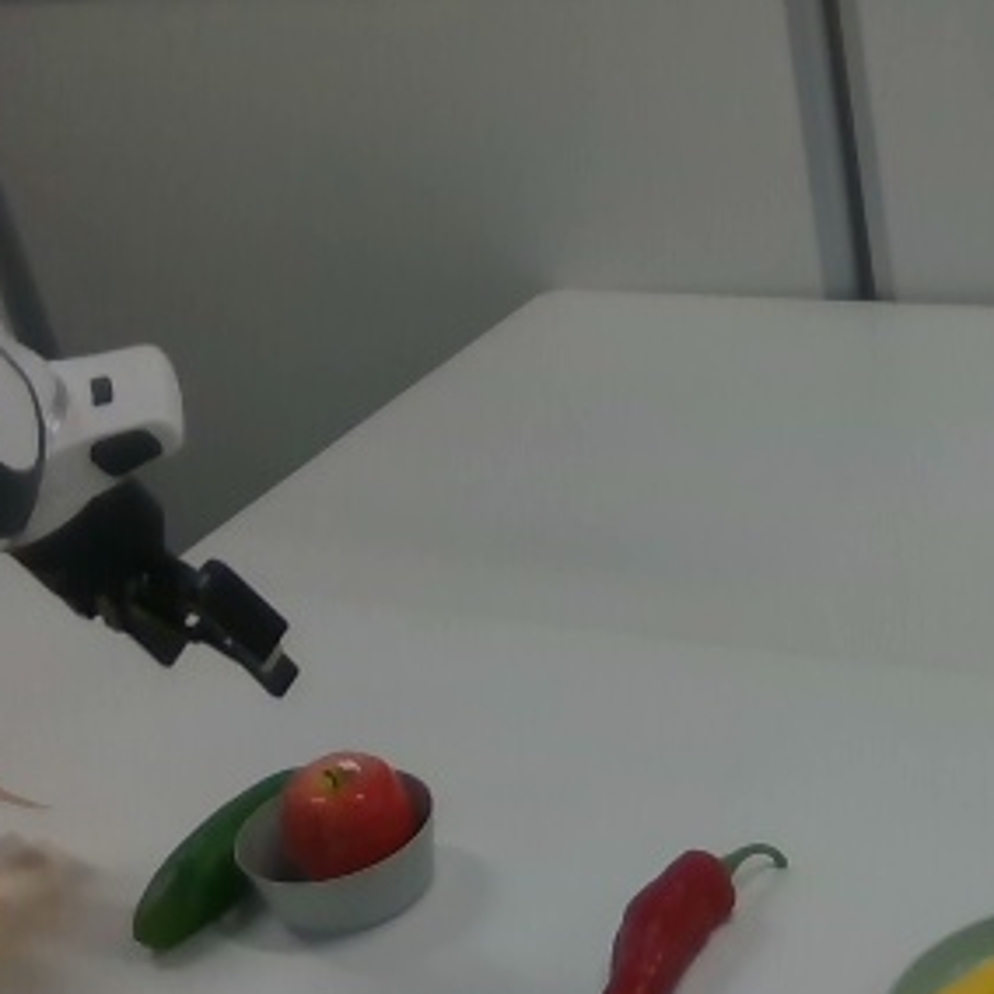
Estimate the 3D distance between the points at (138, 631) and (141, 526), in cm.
12.7
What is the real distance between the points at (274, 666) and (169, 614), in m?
0.06
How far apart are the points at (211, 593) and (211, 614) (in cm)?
1.1
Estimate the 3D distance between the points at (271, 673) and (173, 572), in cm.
8.1
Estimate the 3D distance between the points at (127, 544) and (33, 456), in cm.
13.7
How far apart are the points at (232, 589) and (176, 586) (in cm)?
3.0
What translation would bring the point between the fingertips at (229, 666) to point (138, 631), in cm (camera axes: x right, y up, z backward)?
-5.1, 2.0, 0.5
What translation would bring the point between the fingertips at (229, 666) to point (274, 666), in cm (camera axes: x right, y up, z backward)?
3.8, -0.2, 4.6
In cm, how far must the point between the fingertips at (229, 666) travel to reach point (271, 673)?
6.0
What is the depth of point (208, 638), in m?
1.15
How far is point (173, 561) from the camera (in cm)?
112.8
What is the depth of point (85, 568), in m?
1.09
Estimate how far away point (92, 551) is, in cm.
109.0
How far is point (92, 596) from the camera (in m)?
1.11
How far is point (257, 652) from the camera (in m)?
1.14
